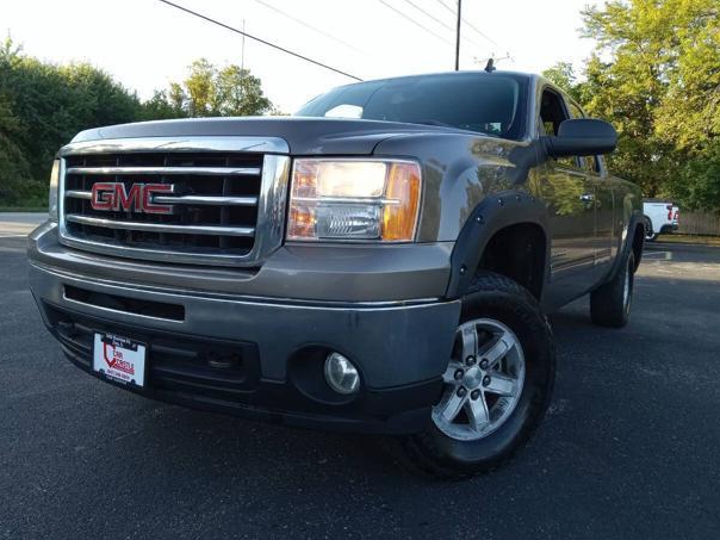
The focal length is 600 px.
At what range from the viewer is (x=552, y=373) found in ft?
8.30

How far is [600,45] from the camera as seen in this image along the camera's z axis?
24.4 metres

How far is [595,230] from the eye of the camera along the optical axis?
12.9 ft

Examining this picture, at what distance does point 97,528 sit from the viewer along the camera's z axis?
2023 mm

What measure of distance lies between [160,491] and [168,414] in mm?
795

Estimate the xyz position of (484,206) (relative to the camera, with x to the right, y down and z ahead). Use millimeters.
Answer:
(461, -234, 2199)

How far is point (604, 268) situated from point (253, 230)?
3214 millimetres

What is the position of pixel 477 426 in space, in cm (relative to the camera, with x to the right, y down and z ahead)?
(47, 63, 240)

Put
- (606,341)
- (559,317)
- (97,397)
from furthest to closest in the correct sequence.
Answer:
(559,317), (606,341), (97,397)

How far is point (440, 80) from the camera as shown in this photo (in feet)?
11.7

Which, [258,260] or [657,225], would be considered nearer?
[258,260]

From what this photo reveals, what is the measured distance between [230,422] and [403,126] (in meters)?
1.67

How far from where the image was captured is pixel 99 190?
7.73 ft

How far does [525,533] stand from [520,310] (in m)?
0.82

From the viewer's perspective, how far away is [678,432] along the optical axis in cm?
296

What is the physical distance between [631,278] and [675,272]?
5.97 metres

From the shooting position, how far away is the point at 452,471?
231cm

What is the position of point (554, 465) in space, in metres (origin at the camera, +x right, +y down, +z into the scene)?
(0.83, 0.84, 2.55)

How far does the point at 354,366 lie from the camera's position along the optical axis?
6.11ft

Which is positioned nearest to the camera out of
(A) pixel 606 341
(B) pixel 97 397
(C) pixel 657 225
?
(B) pixel 97 397

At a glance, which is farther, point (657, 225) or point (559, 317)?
point (657, 225)

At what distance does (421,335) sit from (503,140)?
3.69ft

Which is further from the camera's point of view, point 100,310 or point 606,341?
point 606,341
